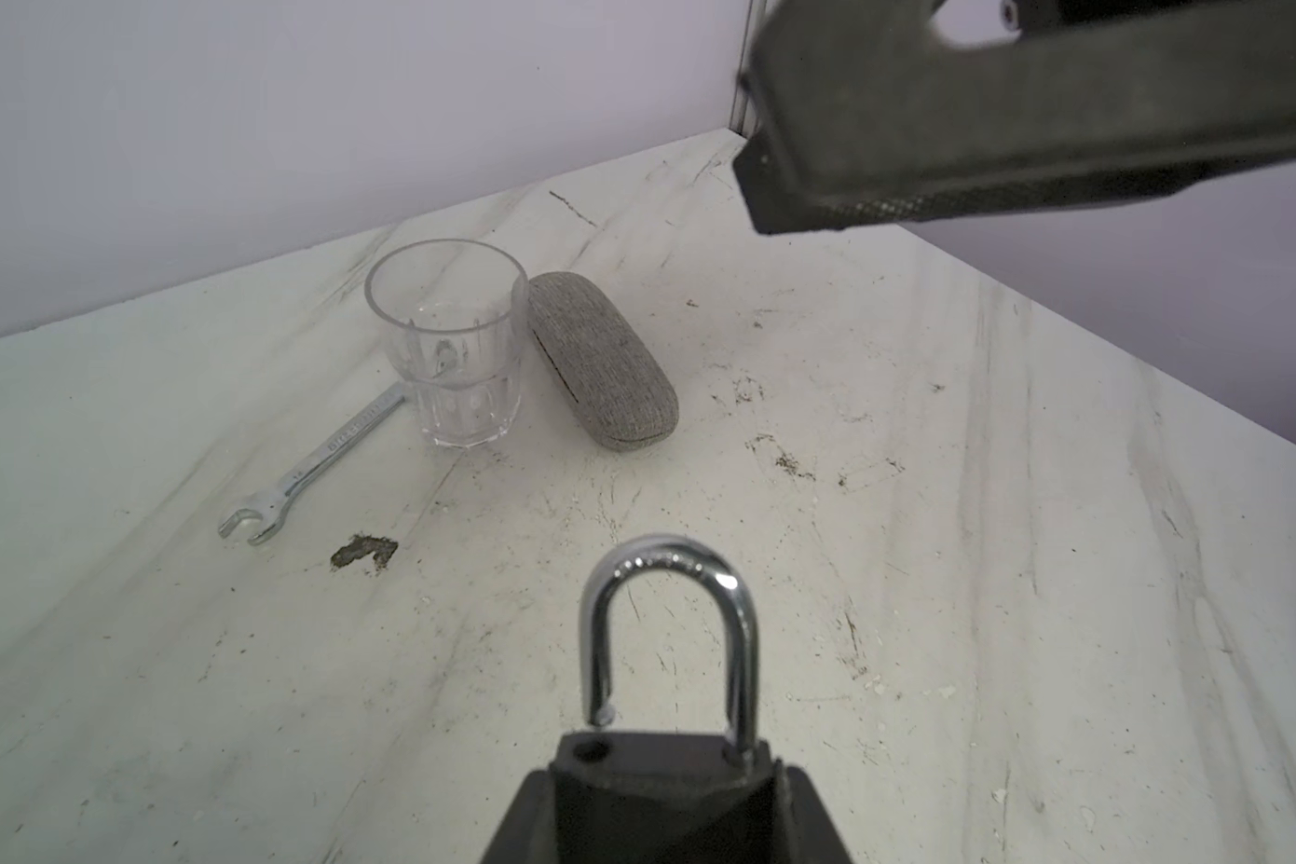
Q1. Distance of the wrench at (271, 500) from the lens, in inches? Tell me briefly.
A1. The camera sees the wrench at (271, 500) at a depth of 13.3in.

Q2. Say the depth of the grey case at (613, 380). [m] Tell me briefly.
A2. The camera is separated from the grey case at (613, 380) by 0.385m.

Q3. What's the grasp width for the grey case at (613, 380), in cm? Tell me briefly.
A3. To grasp the grey case at (613, 380), the gripper must open about 5.8cm.

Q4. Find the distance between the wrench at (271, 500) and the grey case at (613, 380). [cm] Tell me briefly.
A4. A string stretched from the wrench at (271, 500) to the grey case at (613, 380) would measure 19.6cm.

